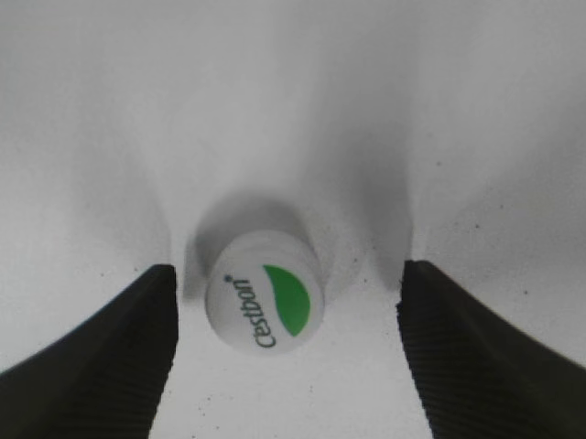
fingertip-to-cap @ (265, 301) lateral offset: 6 millimeters to the left
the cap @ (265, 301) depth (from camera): 109 millimeters
